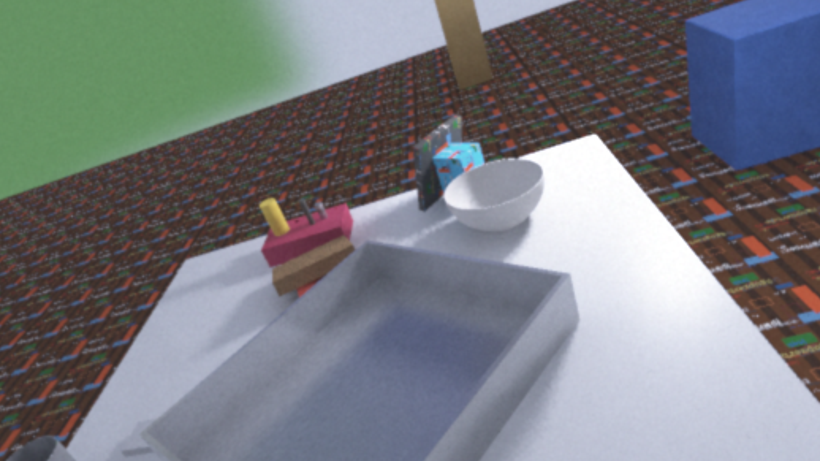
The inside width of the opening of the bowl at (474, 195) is 15.3 cm.
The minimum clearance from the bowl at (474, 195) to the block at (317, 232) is 20.0 cm.
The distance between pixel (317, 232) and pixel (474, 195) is 28.0 cm.
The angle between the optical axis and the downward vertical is 63°.
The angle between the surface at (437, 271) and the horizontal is 90°.
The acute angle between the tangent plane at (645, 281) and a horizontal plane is 0°.
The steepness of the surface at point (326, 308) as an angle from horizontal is 90°.
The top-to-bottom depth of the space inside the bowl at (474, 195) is 6.0 cm.
